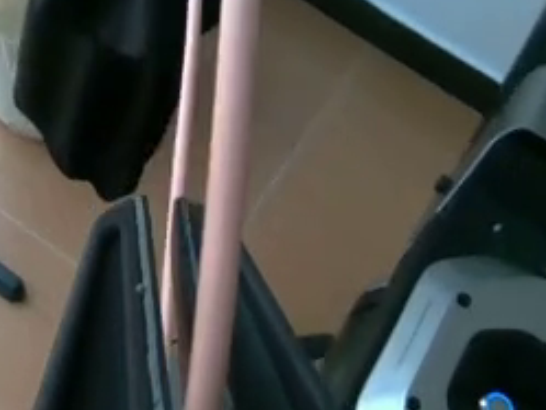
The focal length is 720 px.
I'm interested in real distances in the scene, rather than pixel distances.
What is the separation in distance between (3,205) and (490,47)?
1.037m

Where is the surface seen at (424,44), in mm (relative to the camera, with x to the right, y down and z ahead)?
(308, -339, 1668)

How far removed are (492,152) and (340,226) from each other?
106.3 centimetres

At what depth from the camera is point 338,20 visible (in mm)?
1730

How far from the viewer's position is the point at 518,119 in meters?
0.433

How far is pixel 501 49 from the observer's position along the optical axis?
5.274 ft

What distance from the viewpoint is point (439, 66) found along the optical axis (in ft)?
5.556

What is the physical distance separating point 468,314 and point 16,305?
3.250ft

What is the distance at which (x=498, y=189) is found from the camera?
43.1 centimetres

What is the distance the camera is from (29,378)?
114.7cm

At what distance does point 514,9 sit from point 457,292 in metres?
1.273

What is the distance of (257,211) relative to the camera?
1434 mm

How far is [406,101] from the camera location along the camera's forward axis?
168.1cm

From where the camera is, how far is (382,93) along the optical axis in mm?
1672

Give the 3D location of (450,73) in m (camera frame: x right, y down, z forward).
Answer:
(0.366, -0.280, 1.691)

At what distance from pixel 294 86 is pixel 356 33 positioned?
8.76 inches

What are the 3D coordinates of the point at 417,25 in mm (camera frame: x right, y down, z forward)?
(292, -380, 1660)
